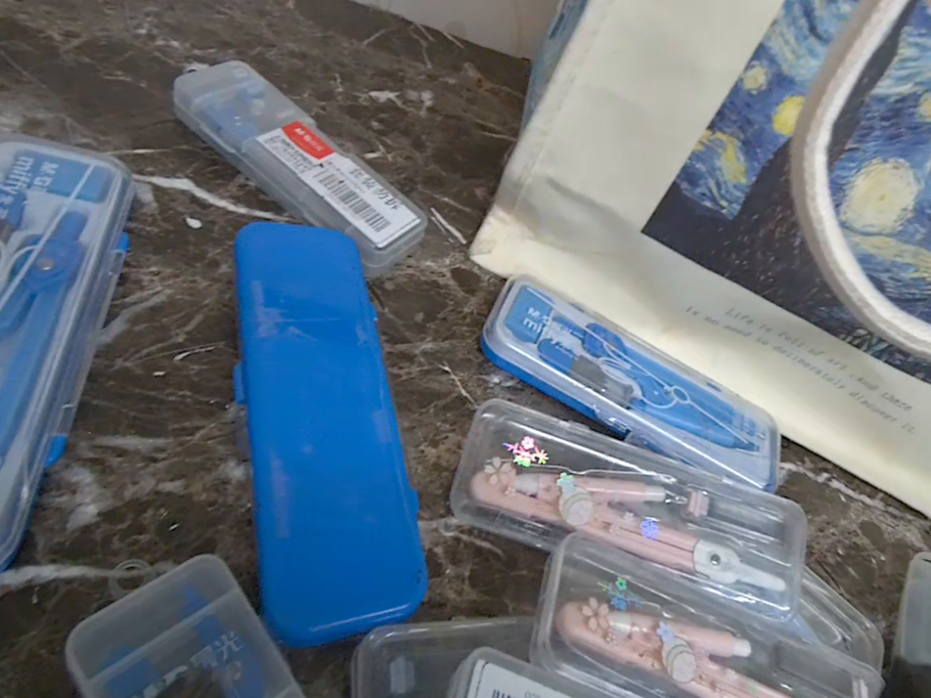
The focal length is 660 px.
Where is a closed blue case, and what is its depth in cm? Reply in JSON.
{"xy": [325, 429], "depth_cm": 23.3}
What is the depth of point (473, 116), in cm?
41.8
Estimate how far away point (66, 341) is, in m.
0.217
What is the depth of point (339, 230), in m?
0.297
